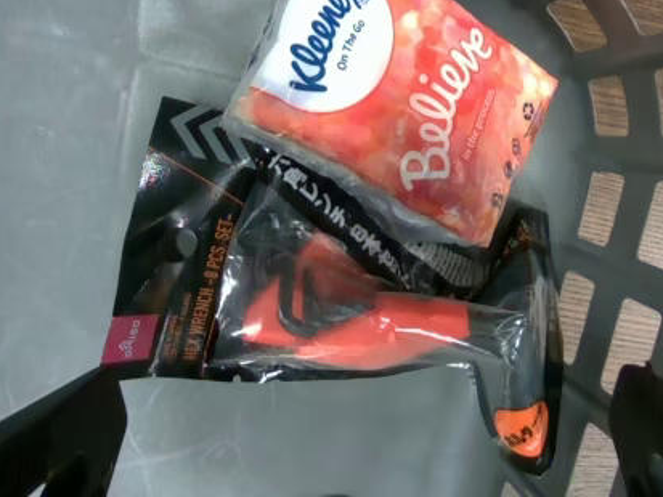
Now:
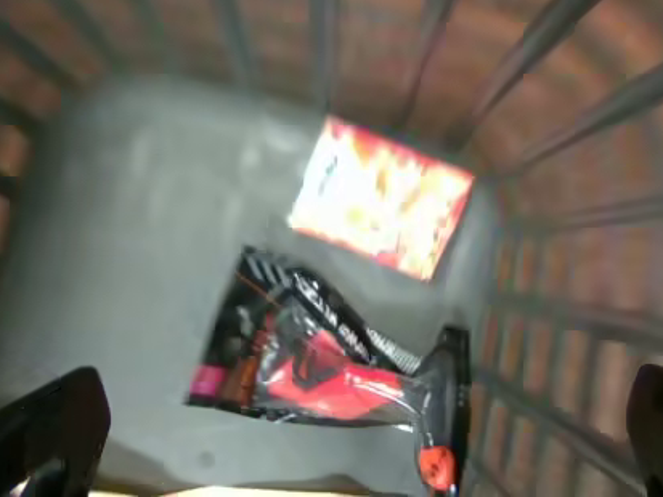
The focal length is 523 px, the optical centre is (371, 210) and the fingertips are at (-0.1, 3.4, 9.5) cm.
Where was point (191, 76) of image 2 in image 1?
out of view
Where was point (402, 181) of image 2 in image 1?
[462, 67]
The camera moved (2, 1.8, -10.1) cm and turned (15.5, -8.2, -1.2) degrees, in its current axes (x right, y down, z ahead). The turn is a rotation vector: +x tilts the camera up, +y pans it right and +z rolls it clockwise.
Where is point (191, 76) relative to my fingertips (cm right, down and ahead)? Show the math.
In image 1: out of view, so can't triangulate
Depth by eye ≈ 23.7 cm
Right of the camera = (x - centre x) * depth / focal length = (191 - 371) * 23.7 / 523 = -8.2 cm
Down from the camera = (y - centre y) * depth / focal length = (76 - 210) * 23.7 / 523 = -6.1 cm
From the fingertips = (right, down, depth) - fingertips = (-8.2, -6.1, 23.7) - (-0.1, 3.4, 9.5) = (-8.1, -9.5, 14.2) cm
Between the fingers? no
